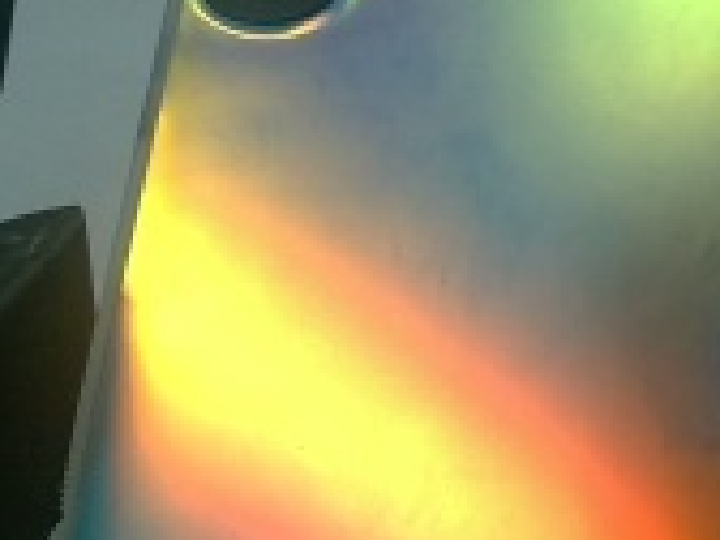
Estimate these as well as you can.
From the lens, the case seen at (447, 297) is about 8 cm away.
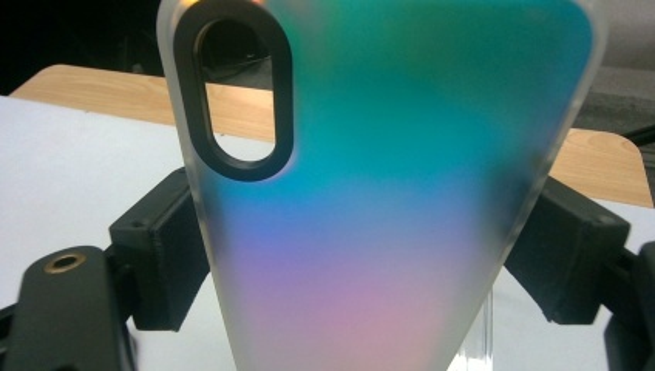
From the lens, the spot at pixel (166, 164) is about 35 cm away.
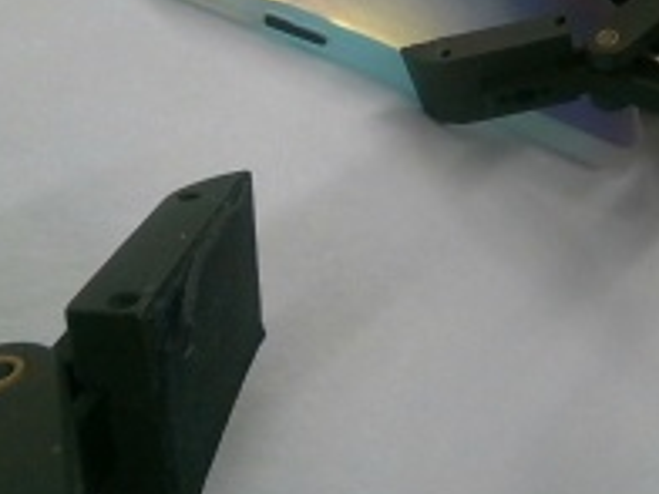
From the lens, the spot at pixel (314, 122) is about 18 cm away.
